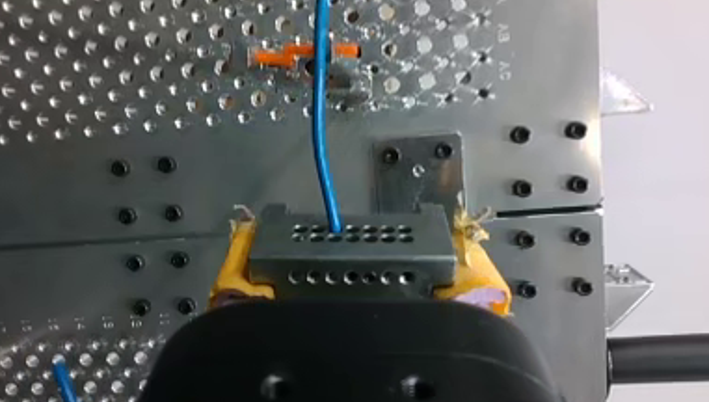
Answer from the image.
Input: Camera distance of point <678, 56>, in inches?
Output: The camera is 12.5 inches from point <678, 56>.
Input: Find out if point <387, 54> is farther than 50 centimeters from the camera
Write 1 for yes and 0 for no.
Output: 0
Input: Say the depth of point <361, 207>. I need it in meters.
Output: The camera is 0.335 meters from point <361, 207>.
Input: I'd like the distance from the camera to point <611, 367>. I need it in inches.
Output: I'd say 13.9 inches.
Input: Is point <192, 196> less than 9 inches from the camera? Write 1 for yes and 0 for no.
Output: 0
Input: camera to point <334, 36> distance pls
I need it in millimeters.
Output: Its depth is about 322 millimeters.
